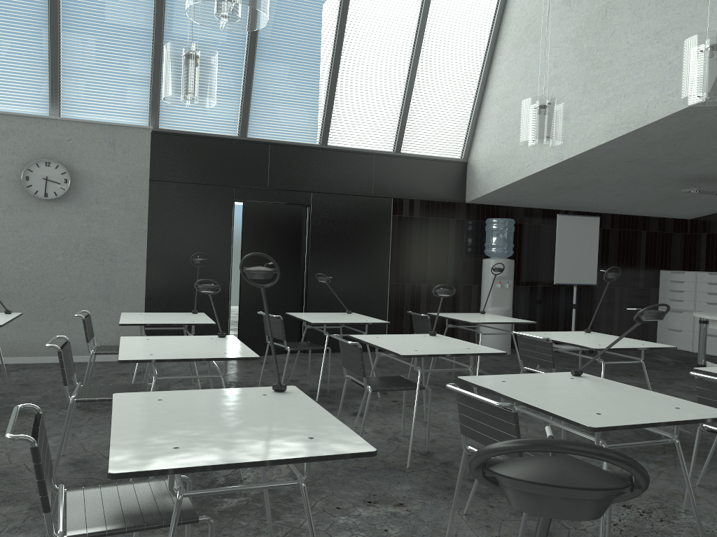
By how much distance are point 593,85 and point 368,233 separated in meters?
3.10

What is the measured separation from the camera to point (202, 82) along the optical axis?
4.23 meters

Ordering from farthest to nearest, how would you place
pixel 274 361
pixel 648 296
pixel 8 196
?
pixel 648 296 → pixel 8 196 → pixel 274 361

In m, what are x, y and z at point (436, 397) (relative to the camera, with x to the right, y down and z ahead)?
(0.68, 1.13, 5.41)

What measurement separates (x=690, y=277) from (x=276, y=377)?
8.36 m

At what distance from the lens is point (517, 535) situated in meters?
2.75

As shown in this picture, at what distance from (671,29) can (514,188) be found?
2647 millimetres

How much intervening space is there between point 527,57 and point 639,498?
5.43m

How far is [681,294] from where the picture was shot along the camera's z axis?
30.0 feet

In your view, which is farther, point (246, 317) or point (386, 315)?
point (386, 315)

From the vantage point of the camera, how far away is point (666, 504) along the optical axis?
124 inches

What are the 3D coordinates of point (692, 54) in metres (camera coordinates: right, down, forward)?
(2.04, -1.30, 3.78)

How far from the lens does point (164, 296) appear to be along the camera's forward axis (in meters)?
6.99

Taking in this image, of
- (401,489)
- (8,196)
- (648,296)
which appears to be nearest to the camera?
(401,489)

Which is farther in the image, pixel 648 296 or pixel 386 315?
pixel 648 296

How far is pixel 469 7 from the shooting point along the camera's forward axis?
763cm

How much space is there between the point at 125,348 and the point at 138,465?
1.97m

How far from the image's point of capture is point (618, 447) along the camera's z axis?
229 cm

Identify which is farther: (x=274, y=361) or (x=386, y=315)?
(x=386, y=315)

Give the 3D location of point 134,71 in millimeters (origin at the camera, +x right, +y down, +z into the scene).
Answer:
(-2411, -2124, 6691)

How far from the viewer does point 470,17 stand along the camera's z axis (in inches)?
302

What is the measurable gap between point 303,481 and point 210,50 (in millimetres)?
3377

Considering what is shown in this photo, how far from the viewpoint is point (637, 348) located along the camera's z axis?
4.16 m
